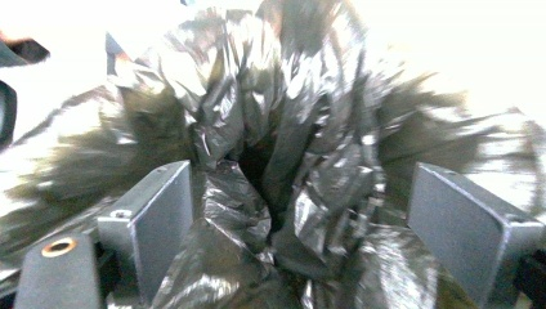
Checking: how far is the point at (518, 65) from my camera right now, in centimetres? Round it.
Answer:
33 cm.
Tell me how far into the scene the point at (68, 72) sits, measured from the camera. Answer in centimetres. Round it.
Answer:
31 cm.
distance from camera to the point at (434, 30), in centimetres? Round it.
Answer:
34 cm.
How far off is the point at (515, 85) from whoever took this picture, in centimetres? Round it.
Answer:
32 cm.
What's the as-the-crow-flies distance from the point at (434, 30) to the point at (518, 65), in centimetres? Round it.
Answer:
10 cm.
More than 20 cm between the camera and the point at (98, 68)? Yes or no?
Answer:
Yes.
